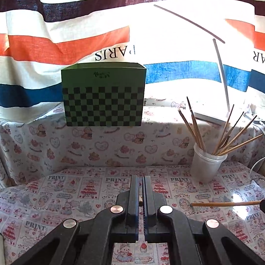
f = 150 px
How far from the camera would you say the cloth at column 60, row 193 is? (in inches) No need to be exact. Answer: I'd estimate 13 inches.
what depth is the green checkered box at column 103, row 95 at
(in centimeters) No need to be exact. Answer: Maybe 30 centimeters.
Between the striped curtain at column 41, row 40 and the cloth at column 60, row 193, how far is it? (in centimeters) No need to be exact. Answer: Looks like 37 centimeters.
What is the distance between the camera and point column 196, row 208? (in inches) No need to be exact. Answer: The depth is 12 inches.
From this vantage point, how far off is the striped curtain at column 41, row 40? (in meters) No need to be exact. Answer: Looks like 0.25 meters.
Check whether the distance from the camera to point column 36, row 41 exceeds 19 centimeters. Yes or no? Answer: yes
